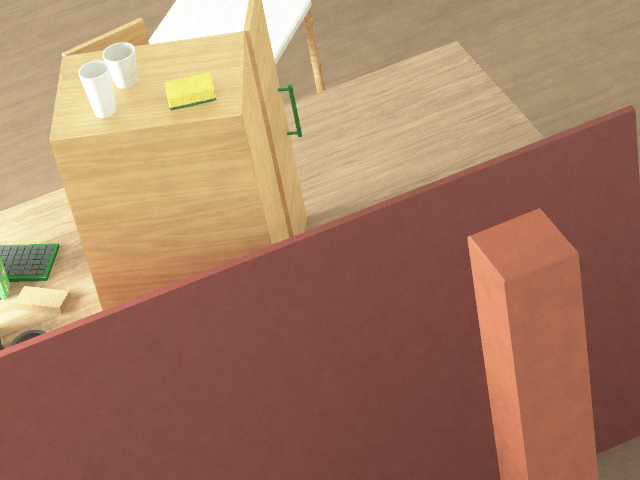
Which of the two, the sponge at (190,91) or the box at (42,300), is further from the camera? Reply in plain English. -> Of the two, the sponge at (190,91) and the box at (42,300), the farther is the box.
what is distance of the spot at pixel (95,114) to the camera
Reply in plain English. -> In this image, the depth of the spot at pixel (95,114) is roughly 3.97 metres.
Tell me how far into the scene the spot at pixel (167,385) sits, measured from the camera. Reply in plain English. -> The spot at pixel (167,385) sits 4.15 metres from the camera.
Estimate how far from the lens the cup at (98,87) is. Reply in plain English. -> From the viewpoint of this photo, the cup at (98,87) is 3.90 metres away.
